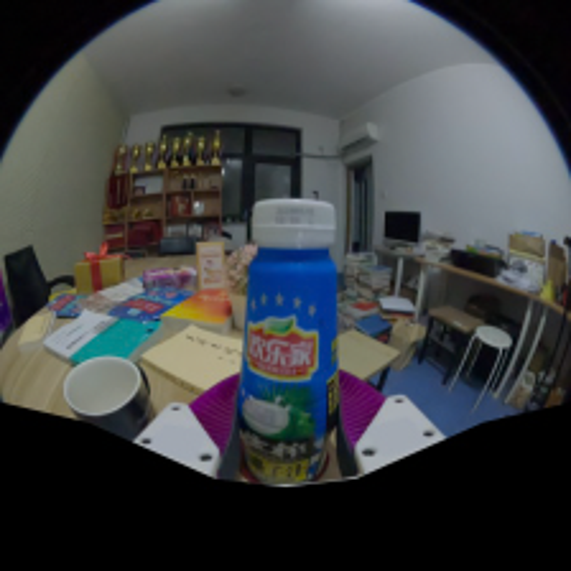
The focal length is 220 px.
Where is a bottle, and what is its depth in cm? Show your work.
Location: (289, 396)
Endpoints: (245, 341), (335, 341)
Size in the image = 335 − 245 = 90 px
True size ≈ 4.0 cm
Distance from the camera = focal length × true size ÷ size in the image = 220 × 4.0 ÷ 90 = 9.8 cm
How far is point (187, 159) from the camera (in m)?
2.546
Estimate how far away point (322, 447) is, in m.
0.102
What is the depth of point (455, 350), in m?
1.187
